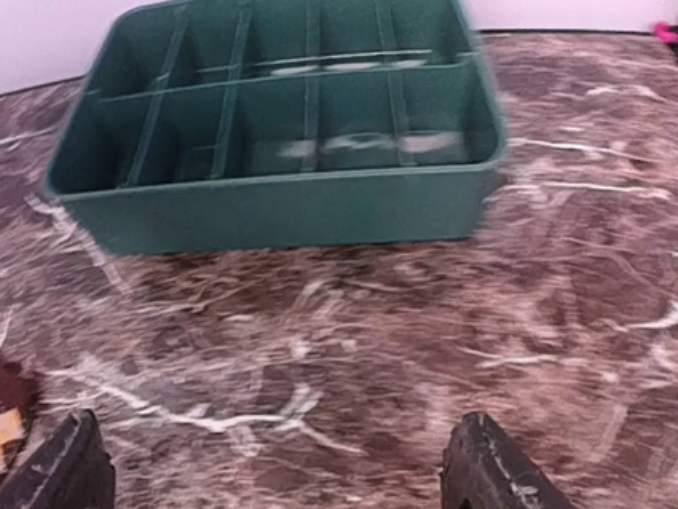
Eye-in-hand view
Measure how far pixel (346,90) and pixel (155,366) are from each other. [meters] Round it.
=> approx. 0.24 m
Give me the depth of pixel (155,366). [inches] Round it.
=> approx. 13 in
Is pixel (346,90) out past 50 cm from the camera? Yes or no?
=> no
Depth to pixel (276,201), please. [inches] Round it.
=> approx. 13 in
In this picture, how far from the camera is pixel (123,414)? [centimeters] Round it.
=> approx. 32 cm
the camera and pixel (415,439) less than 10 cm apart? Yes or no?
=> no
